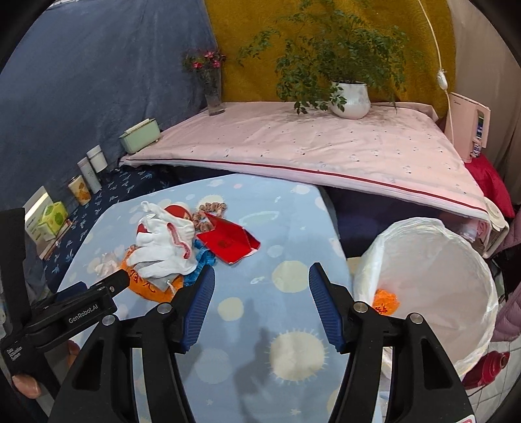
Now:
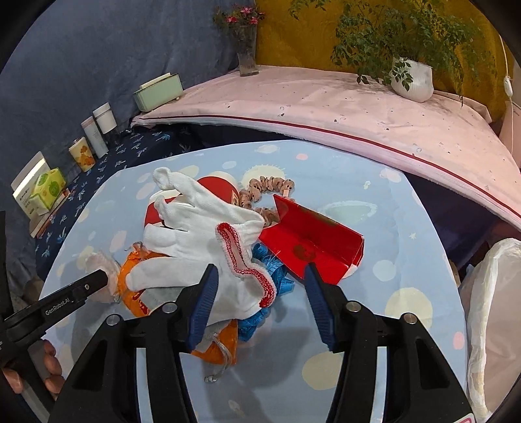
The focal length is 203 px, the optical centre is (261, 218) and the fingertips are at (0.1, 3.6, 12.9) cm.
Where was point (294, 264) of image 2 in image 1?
[217, 250]
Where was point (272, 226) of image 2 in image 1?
[209, 231]
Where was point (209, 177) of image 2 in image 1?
[172, 205]
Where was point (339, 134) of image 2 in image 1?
[263, 165]
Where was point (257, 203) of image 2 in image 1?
[203, 220]
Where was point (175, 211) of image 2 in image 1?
[150, 223]
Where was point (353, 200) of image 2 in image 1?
[265, 210]
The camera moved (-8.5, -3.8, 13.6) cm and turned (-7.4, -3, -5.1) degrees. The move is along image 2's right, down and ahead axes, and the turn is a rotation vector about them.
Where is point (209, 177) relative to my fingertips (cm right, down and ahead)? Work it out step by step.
Same point in image 1: (172, 205)
Lens distortion: too large to triangulate
Depth by eye ≈ 21.1 cm
Right of the camera ≈ -5.7 cm
Down from the camera ≈ -4.5 cm
Offset = (right, down, depth) - fingertips = (-5.7, -4.5, 21.1) - (0.1, 3.6, 12.9) = (-5.8, -8.1, 8.2) cm
Between the fingers? no
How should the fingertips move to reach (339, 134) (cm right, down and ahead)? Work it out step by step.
Same point in image 1: (263, 165)
Lens distortion: too large to triangulate
Depth by eye ≈ 28.9 cm
Right of the camera ≈ 12.5 cm
Down from the camera ≈ -13.7 cm
Offset = (right, down, depth) - fingertips = (12.5, -13.7, 28.9) - (0.1, 3.6, 12.9) = (12.4, -17.3, 16.0) cm
Between the fingers? no
